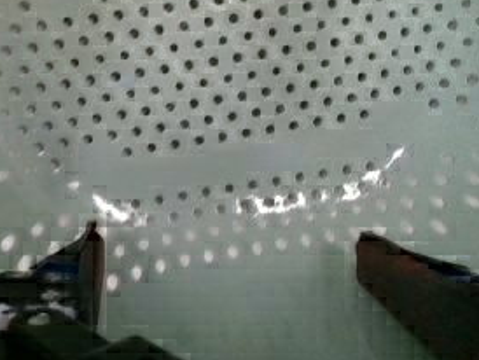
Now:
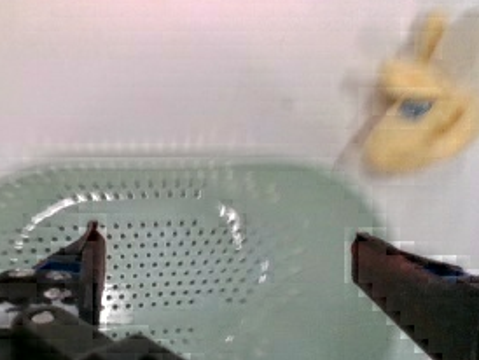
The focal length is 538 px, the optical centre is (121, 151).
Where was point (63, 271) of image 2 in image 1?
on the gripper
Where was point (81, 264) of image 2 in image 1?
on the gripper
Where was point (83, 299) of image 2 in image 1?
on the gripper
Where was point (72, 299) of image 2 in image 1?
on the gripper
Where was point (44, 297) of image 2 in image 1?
on the gripper
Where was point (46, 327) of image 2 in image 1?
on the gripper
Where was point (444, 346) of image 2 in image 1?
on the gripper
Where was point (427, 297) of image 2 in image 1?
on the gripper
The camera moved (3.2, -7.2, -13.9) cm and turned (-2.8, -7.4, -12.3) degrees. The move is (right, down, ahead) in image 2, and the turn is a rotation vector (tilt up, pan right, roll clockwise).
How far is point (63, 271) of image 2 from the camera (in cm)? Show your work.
In image 1: it moves with the camera, so can't triangulate
Depth by eye: about 12.7 cm
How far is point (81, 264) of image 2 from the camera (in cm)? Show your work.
In image 1: it moves with the camera, so can't triangulate
Depth by eye: about 13.0 cm
